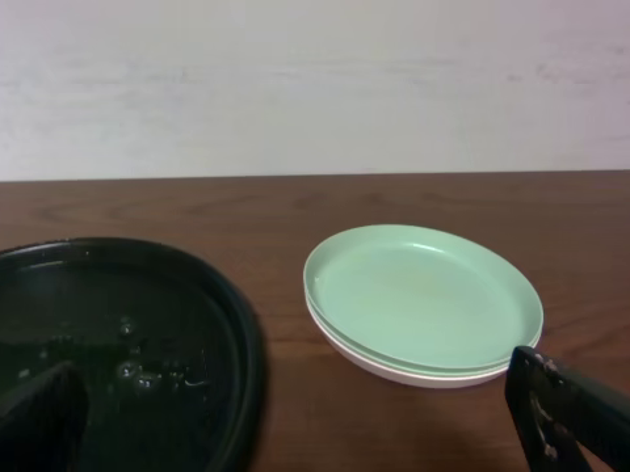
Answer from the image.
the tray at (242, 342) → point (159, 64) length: 38.2 cm.
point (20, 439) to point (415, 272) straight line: 36.3 cm.
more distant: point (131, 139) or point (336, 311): Point (131, 139).
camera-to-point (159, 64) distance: 51.6 cm.
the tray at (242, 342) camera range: 31.7 cm.
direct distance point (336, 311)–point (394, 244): 10.6 cm.
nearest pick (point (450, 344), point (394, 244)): Point (450, 344).
